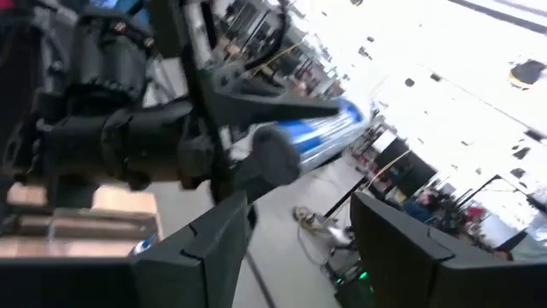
Question: Shift the hand to face the bottle @ [320, 132]: how much over and up or down? Report lengths in mm. Use signs: + is right and up.
Answer: (16, 12)

Question: How deep is the bottle @ [320, 132] relative to the fingertips, in the gripper's pointing direction? Report lengths in mm.
Answer: 58

